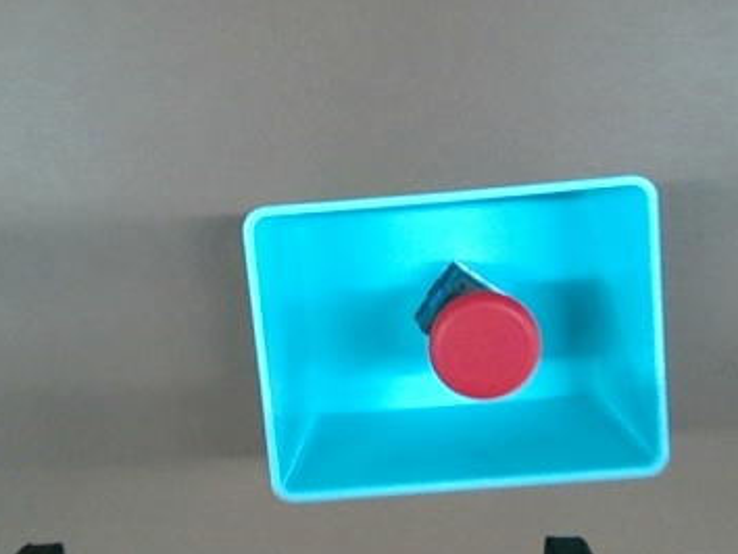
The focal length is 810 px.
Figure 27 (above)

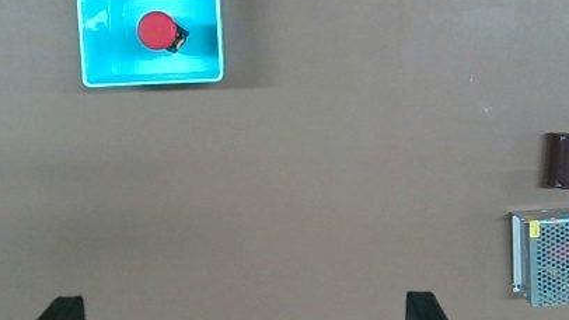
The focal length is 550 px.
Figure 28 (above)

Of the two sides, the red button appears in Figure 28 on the left.
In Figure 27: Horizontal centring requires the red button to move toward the left.
